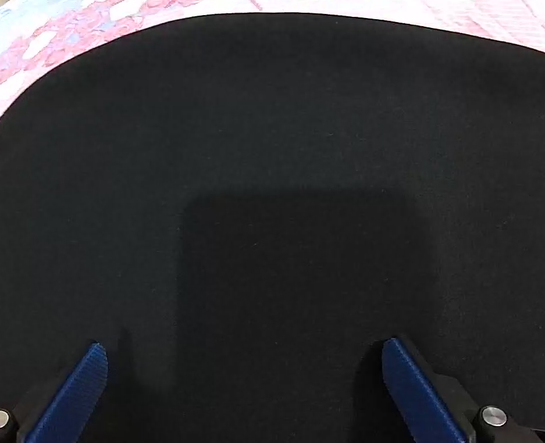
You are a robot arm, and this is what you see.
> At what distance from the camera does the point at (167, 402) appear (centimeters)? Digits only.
11.5
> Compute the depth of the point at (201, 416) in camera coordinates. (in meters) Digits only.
0.111
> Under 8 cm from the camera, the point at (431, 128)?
no
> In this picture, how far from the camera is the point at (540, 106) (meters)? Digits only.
0.134
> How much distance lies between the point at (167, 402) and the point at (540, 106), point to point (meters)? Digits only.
0.211
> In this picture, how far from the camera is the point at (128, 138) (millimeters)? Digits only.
159
